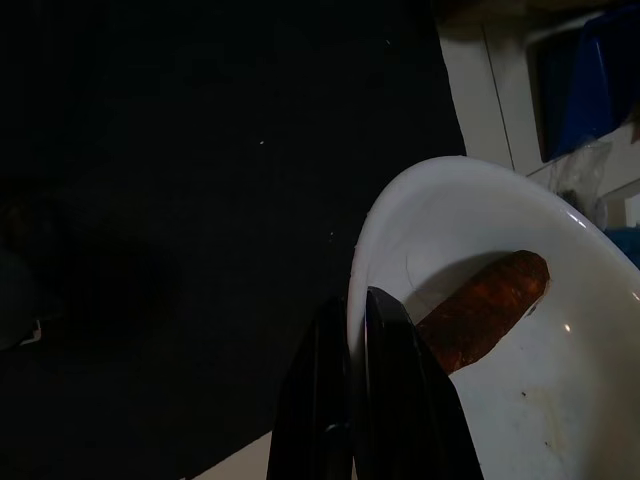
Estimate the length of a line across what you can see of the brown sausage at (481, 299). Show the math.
Physical size ≈ 2.2 cm
Edges: (466, 281), (508, 332)
Apparent size = √((508 - 466)² + (332 - 281)²) = 66 px
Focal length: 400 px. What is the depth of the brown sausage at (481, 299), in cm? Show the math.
Depth = focal length · physical size / apparent size = 400 · 2.2 / 66 = 13.3 cm
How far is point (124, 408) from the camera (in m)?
0.55
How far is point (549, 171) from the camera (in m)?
0.90
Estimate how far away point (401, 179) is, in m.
0.12
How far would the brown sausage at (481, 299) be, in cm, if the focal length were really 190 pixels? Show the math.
Depth = focal length · physical size / apparent size = 190 · 2.2 / 66 = 6.3 cm
